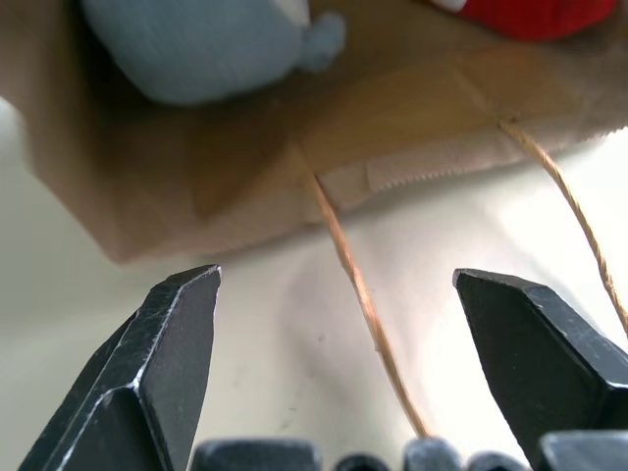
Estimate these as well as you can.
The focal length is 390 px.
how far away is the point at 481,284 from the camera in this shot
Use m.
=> 0.092 m
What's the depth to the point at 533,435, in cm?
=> 7.2 cm
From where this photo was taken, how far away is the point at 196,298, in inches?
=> 3.3 in
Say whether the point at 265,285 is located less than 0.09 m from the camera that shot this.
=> no
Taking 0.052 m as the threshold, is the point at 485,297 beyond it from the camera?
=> yes
